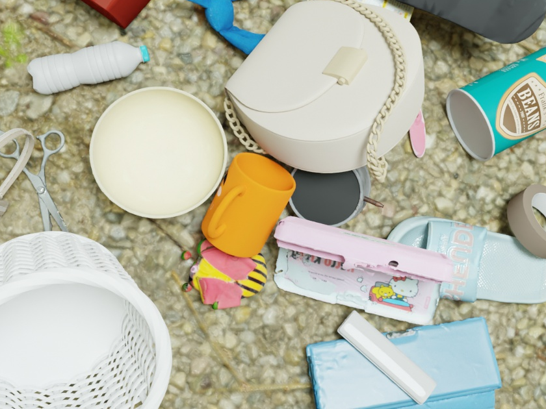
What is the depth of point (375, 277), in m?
0.637
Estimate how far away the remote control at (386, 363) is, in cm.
70.8
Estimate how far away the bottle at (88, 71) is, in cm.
71.8
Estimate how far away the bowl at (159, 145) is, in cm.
70.4
